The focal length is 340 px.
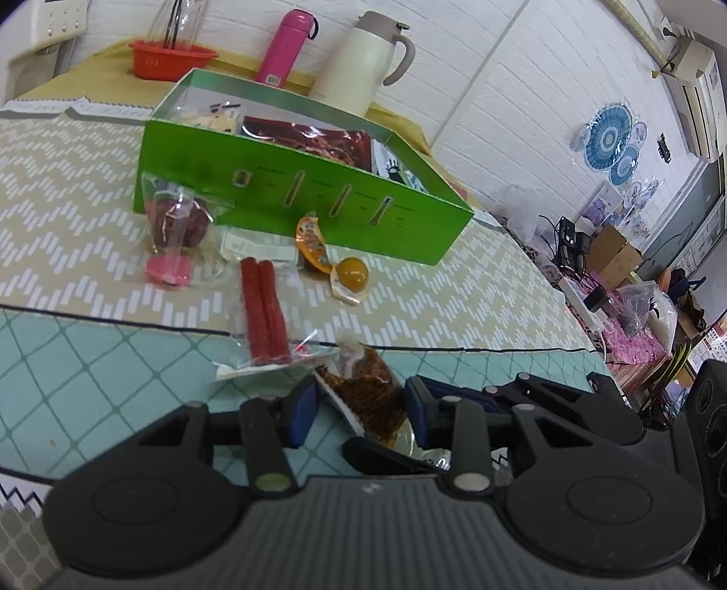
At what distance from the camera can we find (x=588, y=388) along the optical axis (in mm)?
335

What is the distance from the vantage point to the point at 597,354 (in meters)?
0.43

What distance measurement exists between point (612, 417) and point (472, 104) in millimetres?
900

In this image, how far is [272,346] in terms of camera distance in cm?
16.6

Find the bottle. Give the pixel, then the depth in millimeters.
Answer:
(283,46), 507 millimeters

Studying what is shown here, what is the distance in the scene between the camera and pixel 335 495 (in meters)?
0.06

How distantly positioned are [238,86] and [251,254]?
0.808ft

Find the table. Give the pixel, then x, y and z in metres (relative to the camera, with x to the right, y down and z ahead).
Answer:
(455, 307), at (0.073, 0.006, 0.303)

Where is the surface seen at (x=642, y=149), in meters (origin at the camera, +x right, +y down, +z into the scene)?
(1.241, -0.710, 1.079)

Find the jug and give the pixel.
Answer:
(363,58)

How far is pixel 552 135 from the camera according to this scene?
0.94 m

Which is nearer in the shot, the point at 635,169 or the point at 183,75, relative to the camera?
the point at 183,75

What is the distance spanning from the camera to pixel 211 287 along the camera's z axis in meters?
0.18

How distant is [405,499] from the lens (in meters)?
0.05

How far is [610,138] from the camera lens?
99.5 centimetres

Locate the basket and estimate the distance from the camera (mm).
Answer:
(171, 58), 372 mm

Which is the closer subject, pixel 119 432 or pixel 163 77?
pixel 119 432

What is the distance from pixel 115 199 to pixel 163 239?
0.08 metres

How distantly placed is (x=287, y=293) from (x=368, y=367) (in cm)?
8.4

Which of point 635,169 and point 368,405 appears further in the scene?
point 635,169

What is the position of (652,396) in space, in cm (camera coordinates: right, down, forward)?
(132.7, 45.5, 116.4)
